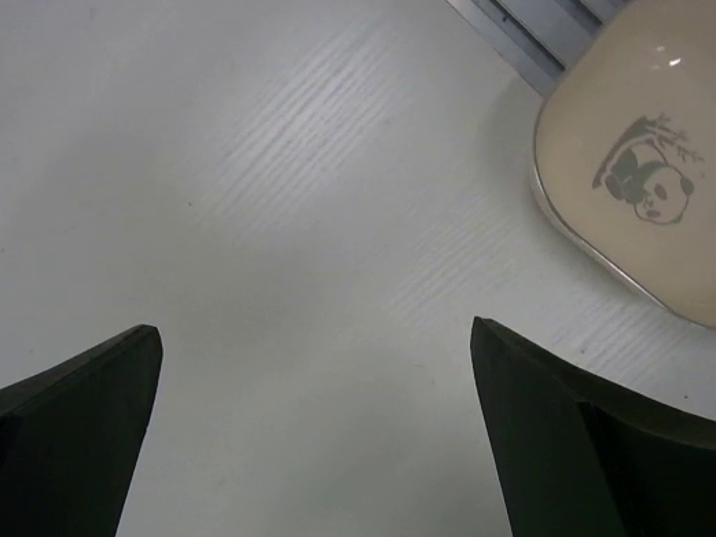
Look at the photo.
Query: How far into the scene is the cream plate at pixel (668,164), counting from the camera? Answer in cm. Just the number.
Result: 28.0
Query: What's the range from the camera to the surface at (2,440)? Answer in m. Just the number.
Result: 0.076
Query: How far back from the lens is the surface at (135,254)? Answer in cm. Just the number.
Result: 30.8
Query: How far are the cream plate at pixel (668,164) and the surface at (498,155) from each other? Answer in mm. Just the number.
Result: 85
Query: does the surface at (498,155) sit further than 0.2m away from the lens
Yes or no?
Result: yes
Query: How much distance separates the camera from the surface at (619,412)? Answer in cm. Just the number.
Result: 8.3
